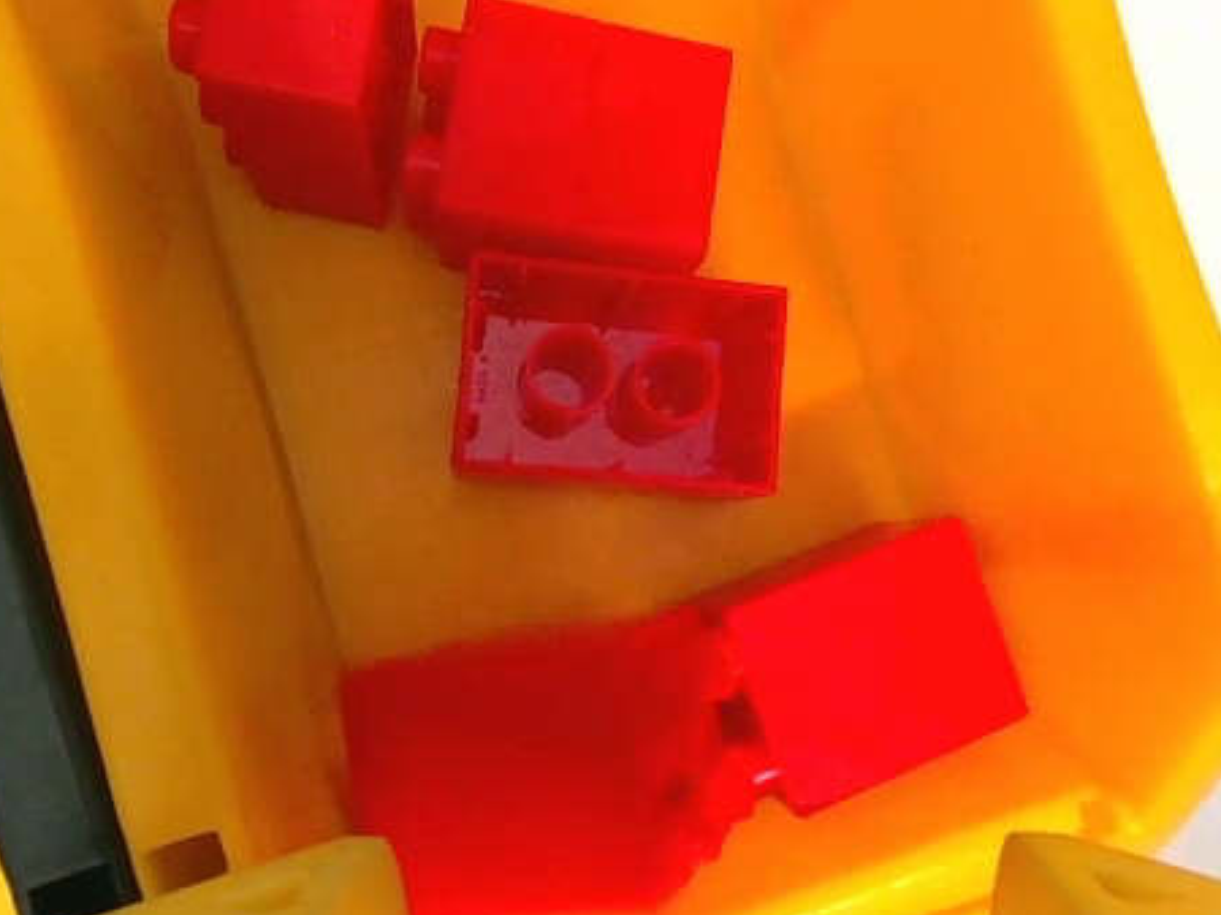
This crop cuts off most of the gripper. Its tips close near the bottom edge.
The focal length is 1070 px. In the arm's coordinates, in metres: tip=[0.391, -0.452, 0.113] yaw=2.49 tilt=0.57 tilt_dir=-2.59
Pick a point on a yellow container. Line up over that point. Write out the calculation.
Yellow container: pixel (999, 213)
Where the gripper would land: (619, 795)
Gap right in the image ≈ 0.047 m
Gap up in the image ≈ 0.074 m
Image right, in the arm's axes = (cos(yaw), sin(yaw)) = (cos(2.49), sin(2.49)) = (-0.795, 0.606)
Image up, in the arm's axes = (-sin(yaw), cos(yaw)) = (-0.606, -0.795)
Move = gap right × image right + gap up × image up = 0.047 × (-0.795, 0.606) + 0.074 × (-0.606, -0.795) = (-0.082, -0.030) m
Goal = tip + move = (0.391, -0.452) + (-0.082, -0.030) = (0.309, -0.482) m
Distance to move = √((-0.082)² + (-0.030)²) = 0.087 m
Already lined up (within 0.02 m)? 0.087 ≥ 0.02, so no
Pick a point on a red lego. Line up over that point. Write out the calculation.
Red lego: pixel (573, 128)
Where the gripper would land: (619, 795)
Gap right in the image ≈ -0.005 m
Gap up in the image ≈ 0.091 m
Image right, in the arm's axes = (cos(yaw), sin(yaw)) = (cos(2.49), sin(2.49)) = (-0.795, 0.606)
Image up, in the arm's axes = (-sin(yaw), cos(yaw)) = (-0.606, -0.795)
Move = gap right × image right + gap up × image up = -0.005 × (-0.795, 0.606) + 0.091 × (-0.606, -0.795) = (-0.051, -0.075) m
Goal = tip + move = (0.391, -0.452) + (-0.051, -0.075) = (0.340, -0.527) m
Distance to move = √((-0.051)² + (-0.075)²) = 0.091 m
Already lined up (within 0.02 m)? 0.091 ≥ 0.02, so no
